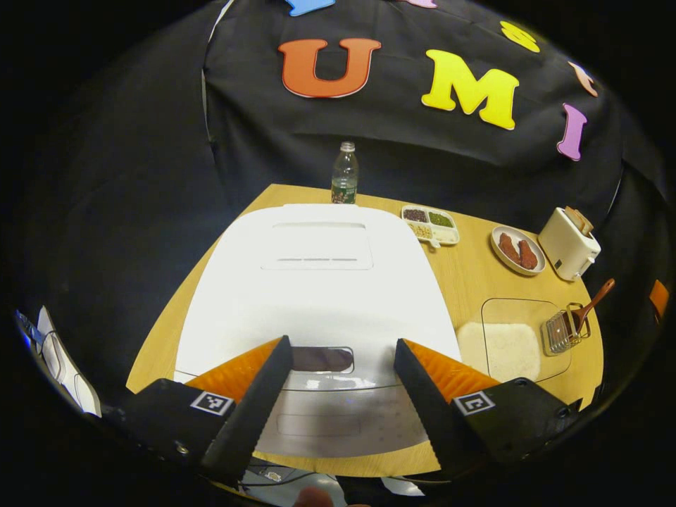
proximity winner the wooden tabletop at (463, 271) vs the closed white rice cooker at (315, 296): The closed white rice cooker.
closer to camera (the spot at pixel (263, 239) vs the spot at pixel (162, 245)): The spot at pixel (263, 239).
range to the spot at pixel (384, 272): 8 inches.
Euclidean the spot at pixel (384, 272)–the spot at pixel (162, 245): 29 inches.
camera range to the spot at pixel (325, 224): 10 inches.
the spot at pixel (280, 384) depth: 5 inches.
